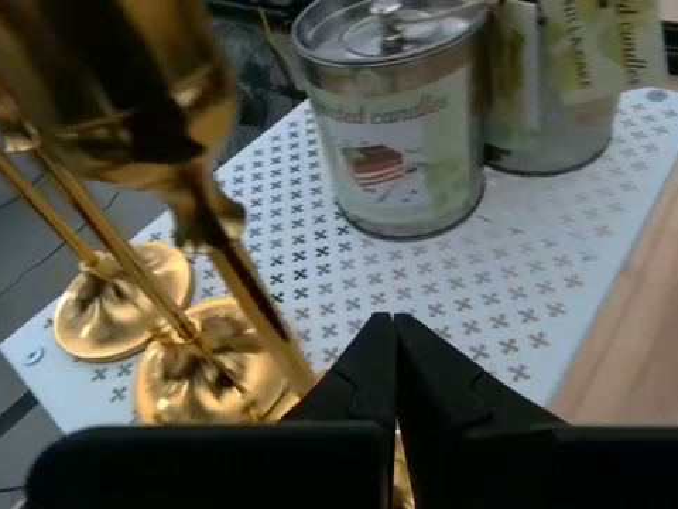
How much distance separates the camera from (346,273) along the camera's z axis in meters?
0.209

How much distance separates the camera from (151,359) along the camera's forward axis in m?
0.184

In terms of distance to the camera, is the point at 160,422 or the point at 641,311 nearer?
the point at 160,422

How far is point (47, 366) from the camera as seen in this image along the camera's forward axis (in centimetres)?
20.6

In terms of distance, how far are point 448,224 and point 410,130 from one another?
2.29 inches

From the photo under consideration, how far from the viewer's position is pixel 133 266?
0.140 m

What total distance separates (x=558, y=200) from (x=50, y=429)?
1502mm

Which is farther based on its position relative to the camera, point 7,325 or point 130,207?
point 130,207

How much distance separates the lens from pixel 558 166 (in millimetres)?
220

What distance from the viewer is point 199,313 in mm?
192

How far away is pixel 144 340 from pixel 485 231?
15.8 cm

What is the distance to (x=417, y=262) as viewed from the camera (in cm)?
20.5

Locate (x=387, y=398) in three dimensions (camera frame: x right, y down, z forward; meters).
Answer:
(0.007, 0.021, 0.067)

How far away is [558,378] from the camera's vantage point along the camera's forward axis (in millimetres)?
158

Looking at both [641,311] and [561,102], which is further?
[641,311]

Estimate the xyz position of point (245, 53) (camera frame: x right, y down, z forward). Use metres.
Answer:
(-0.339, -0.729, 1.667)

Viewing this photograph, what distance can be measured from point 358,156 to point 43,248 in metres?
2.024

